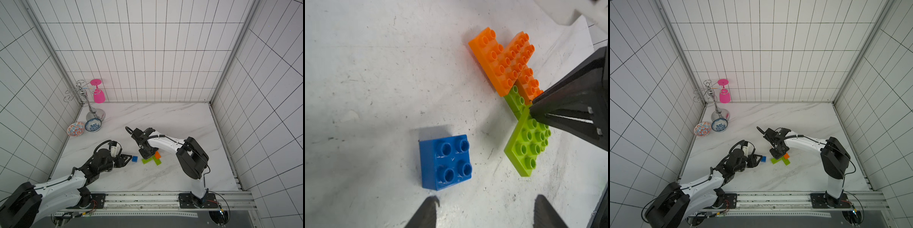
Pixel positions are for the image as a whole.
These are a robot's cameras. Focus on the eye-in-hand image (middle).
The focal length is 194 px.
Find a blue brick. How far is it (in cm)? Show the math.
Location: (445, 162)
Opposite edges: (420, 166), (469, 160)
Size in pixels = √((469 − 420)² + (166 − 160)²) = 49 px
Real size ≈ 3.6 cm
Depth = focal length × real size ÷ size in pixels = 194 × 3.6 ÷ 49 = 14.3 cm
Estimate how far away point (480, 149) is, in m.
0.186
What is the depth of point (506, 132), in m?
0.219
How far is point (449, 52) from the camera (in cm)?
18.2
